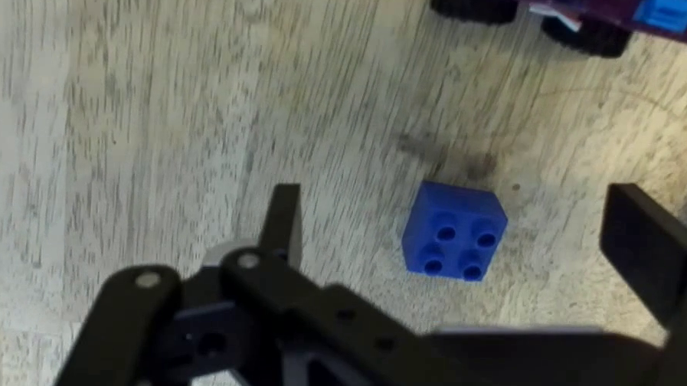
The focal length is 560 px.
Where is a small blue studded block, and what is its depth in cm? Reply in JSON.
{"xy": [455, 230], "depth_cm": 21.0}
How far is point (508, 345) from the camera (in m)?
0.09
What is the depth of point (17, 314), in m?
0.24
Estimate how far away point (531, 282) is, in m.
0.26
